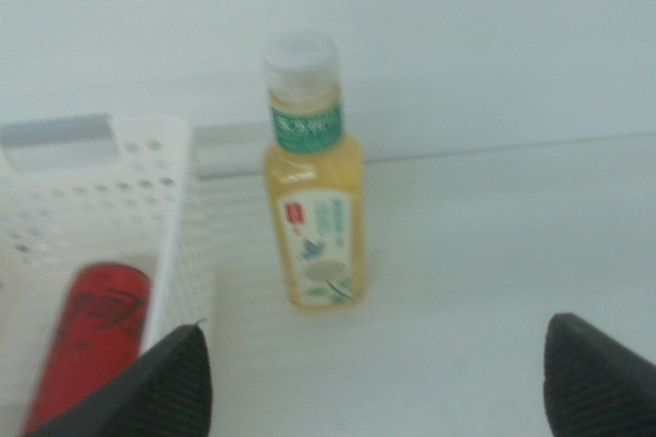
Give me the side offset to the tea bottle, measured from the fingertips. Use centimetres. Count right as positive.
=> -3.0
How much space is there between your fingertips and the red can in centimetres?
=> 27.6
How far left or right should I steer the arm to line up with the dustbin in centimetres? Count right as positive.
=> -14.3
